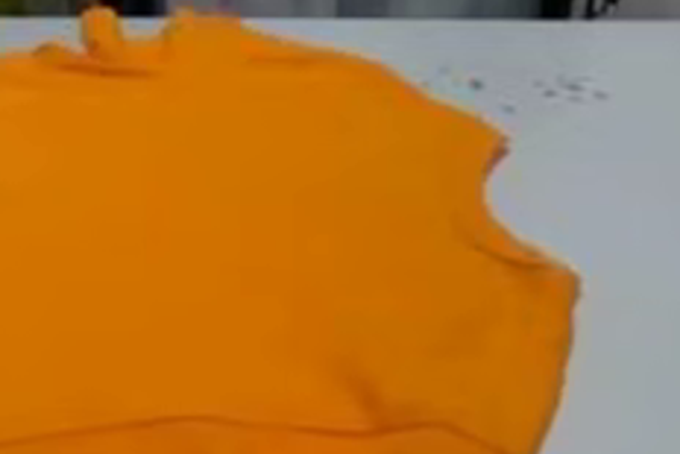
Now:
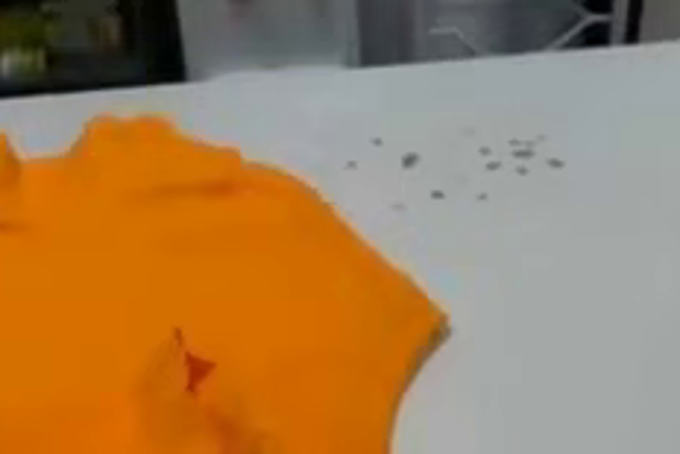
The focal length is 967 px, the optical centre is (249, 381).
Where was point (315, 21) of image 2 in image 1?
[295, 15]
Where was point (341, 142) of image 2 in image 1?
[414, 70]
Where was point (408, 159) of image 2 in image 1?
[477, 86]
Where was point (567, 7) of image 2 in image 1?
hidden
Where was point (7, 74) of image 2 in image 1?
out of view
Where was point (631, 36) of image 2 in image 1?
hidden
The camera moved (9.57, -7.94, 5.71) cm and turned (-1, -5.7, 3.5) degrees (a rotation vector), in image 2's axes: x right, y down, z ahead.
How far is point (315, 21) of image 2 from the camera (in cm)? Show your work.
Match in image 1: (295, 15)
Lens distortion: small
With the camera's turn undone = (295, 15) rotated by (1, 5.7, -3.5) degrees = (369, -13)
Disparity in x = 369 - 315 = 54 px
Pixels from centre = 369 - 249 = 120 px
Depth = (focal length × move right - pixels from centre × move ahead) / disparity = (967 × 9.57 - 120 × 5.71) / 54 = (9254.19 - 685.2) / 54 = 8568.99 / 54 = 158.7 cm
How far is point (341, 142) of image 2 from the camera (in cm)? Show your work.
Match in image 1: (414, 70)
Lens distortion: small
With the camera's turn undone = (414, 70) rotated by (1, 5.7, -3.5) degrees = (496, 32)
Disparity in x = 496 - 341 = 155 px
Pixels from centre = 496 - 249 = 247 px
Depth = (focal length × move right - pixels from centre × move ahead) / disparity = (967 × 9.57 - 247 × 5.71) / 155 = (9254.19 - 1410.37) / 155 = 7843.82 / 155 = 50.6 cm
